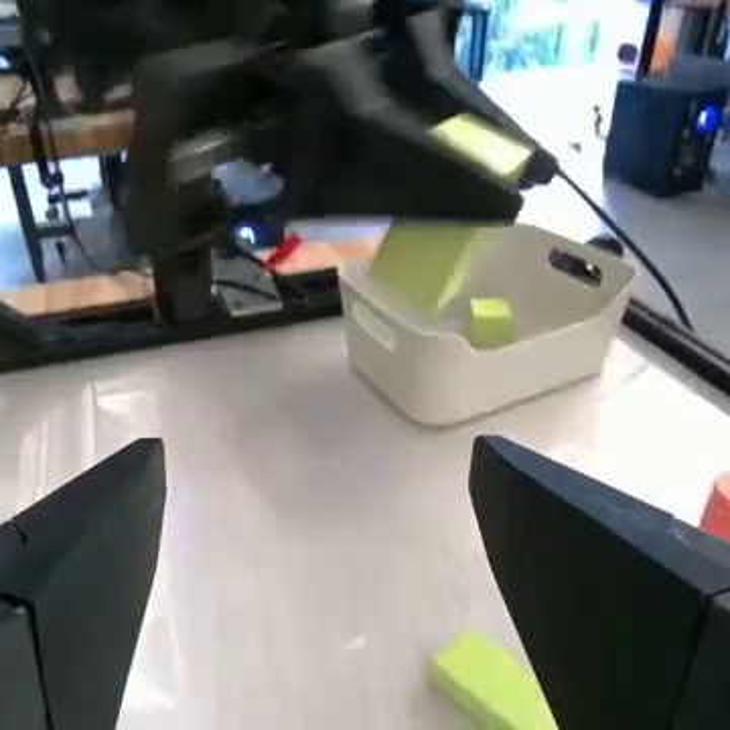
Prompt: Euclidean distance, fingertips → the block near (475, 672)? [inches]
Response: 9.3 in

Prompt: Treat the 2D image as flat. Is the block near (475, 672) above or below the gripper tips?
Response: below

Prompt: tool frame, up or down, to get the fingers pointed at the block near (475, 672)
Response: down

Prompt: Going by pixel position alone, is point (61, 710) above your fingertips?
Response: no

